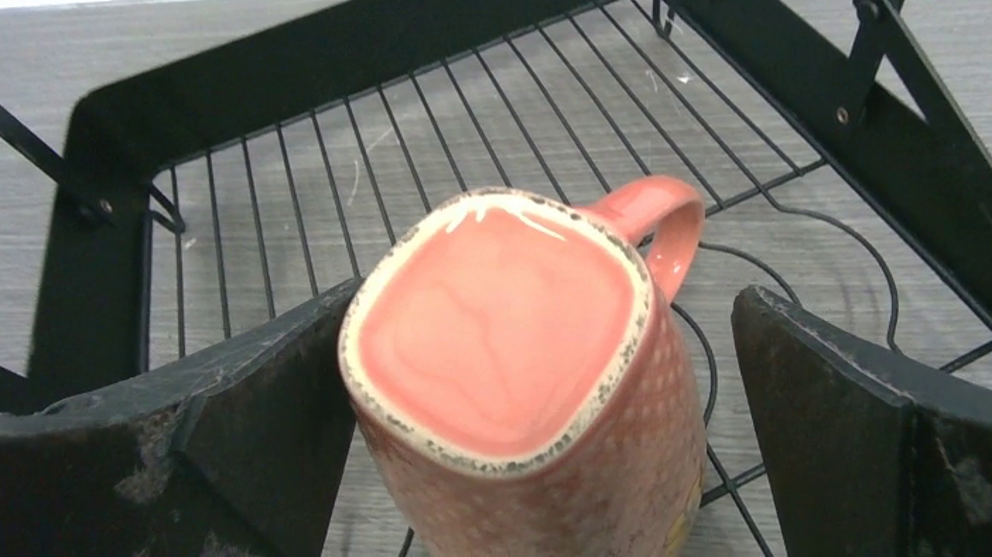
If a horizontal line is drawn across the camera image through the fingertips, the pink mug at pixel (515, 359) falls below it.
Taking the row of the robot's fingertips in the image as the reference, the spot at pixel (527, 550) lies below it.
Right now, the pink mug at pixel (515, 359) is 59 millimeters from the gripper tips.
